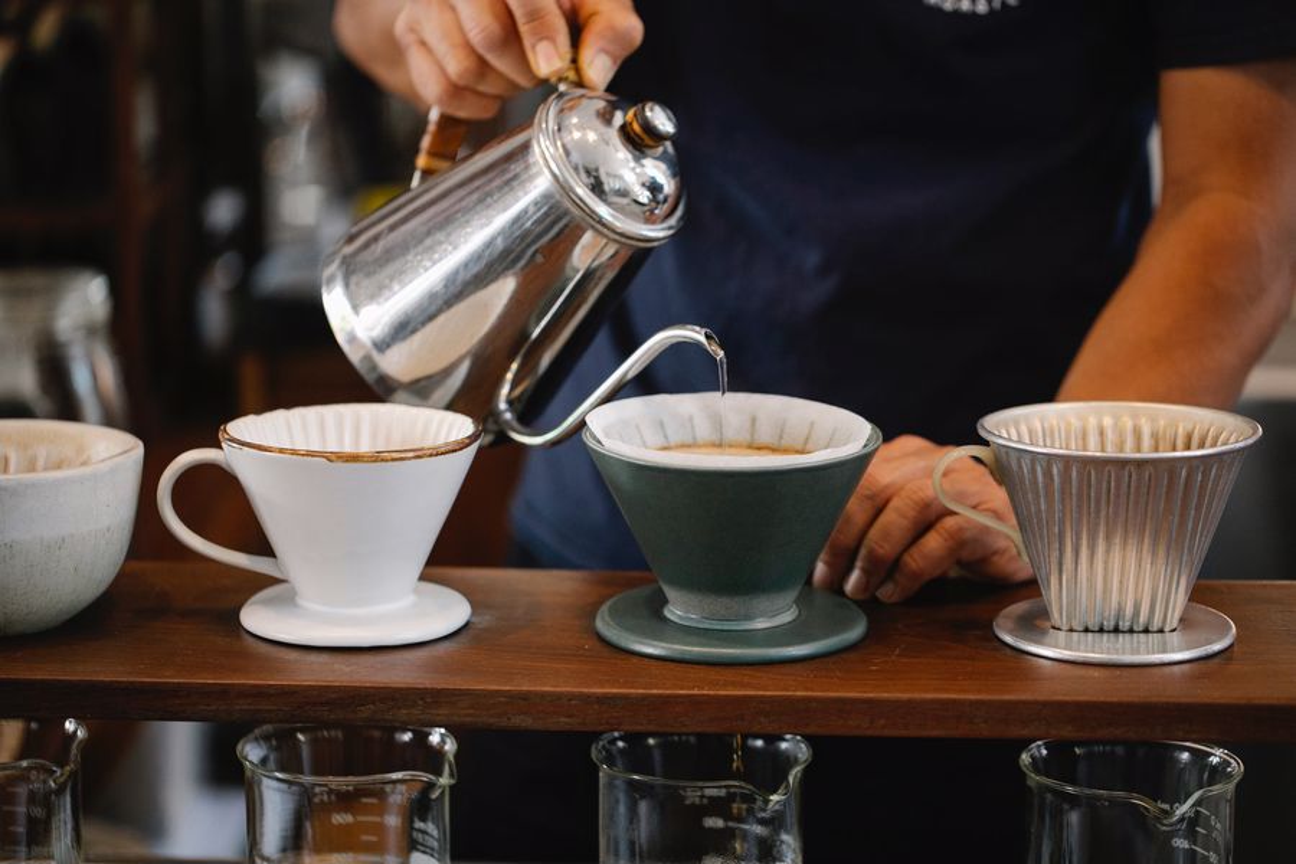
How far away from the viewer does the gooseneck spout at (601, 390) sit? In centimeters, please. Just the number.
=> 103.9
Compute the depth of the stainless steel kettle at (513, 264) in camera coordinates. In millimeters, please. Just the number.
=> 1082
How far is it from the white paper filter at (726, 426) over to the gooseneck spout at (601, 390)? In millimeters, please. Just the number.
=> 55
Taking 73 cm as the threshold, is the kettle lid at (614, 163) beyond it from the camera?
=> Yes
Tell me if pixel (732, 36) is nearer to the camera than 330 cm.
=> Yes
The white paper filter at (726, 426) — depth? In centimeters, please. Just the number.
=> 105.3
